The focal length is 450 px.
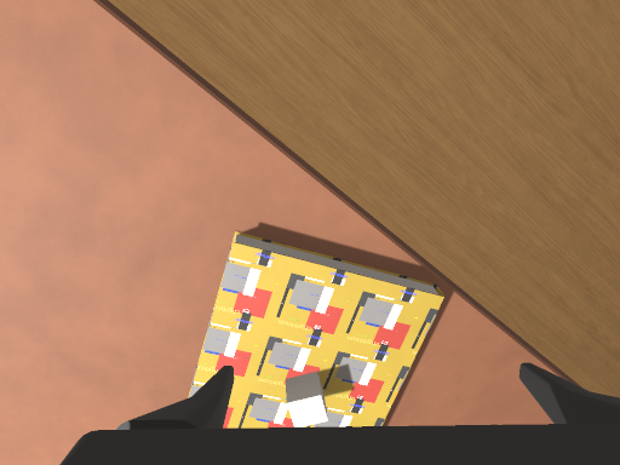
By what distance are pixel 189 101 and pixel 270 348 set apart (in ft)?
0.63

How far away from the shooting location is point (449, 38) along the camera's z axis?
1097 mm

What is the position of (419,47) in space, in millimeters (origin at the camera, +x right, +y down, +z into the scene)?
(269, -454, 1100)

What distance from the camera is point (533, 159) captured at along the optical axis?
1.23 meters

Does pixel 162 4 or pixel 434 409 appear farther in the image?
pixel 162 4

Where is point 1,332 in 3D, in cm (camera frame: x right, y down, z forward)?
(-24.0, 7.8, 34.8)

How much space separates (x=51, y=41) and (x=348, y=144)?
3.094ft

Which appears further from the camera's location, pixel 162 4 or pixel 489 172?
pixel 489 172

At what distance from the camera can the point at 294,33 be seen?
1064 mm

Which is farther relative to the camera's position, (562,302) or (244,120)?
(562,302)

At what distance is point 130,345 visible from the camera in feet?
1.19

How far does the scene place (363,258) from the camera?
0.35 metres

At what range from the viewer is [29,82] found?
0.28 metres

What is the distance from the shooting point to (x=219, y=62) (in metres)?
1.07

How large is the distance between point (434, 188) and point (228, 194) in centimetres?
100.9

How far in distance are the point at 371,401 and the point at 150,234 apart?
225mm

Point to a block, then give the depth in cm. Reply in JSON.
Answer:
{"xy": [305, 400], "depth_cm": 33.7}

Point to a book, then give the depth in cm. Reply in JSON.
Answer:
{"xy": [311, 332], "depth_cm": 34.6}

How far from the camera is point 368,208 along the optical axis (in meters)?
1.25
